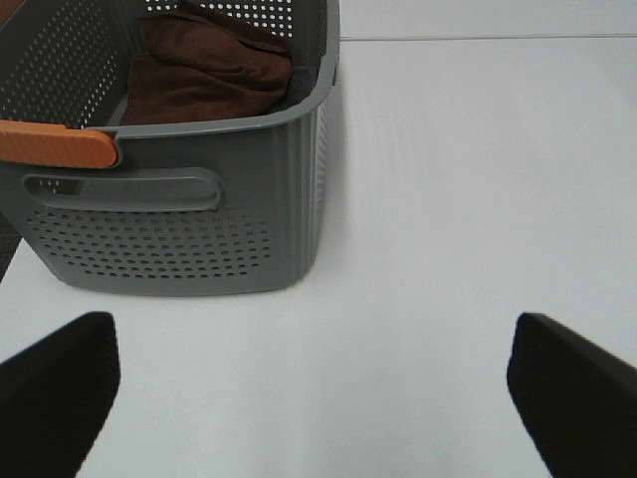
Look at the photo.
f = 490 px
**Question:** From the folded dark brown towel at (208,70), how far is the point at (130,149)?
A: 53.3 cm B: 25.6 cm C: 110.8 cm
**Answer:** B

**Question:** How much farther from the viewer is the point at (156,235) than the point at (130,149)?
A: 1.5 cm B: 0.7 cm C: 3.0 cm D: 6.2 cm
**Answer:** D

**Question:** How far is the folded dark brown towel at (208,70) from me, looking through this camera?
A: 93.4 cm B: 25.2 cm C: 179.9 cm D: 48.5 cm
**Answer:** D

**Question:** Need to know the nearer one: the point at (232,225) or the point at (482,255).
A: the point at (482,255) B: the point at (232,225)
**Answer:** B

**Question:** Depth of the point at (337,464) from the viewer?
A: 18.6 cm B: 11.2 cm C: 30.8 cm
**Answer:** C

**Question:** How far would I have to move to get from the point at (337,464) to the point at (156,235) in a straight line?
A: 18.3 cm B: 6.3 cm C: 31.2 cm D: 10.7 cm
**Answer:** A

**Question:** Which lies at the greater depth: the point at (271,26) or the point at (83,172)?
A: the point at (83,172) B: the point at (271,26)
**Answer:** B

